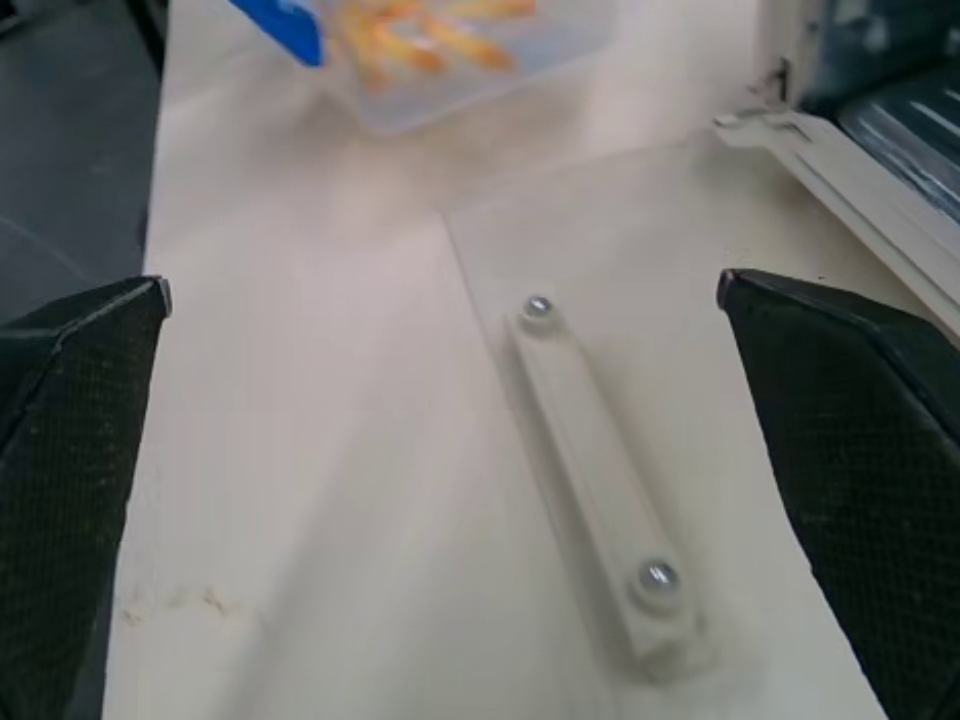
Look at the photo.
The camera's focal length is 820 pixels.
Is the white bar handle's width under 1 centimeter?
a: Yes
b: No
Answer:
b
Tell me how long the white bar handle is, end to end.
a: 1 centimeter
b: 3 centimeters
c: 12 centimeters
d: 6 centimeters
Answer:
c
